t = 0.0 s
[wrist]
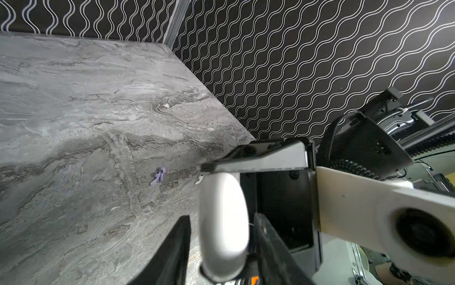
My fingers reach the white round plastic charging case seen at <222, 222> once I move 0.0 cm to the right, 2.3 cm up and 1.5 cm back.
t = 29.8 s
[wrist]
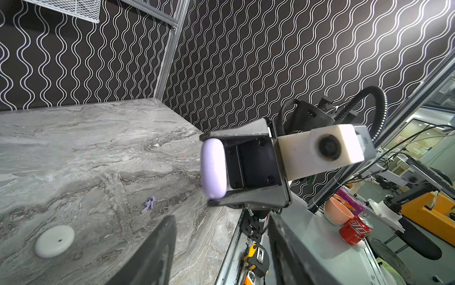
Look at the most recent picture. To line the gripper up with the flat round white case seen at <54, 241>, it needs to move 29.7 cm to the left.
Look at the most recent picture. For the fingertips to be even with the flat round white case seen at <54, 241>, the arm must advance 11.4 cm.
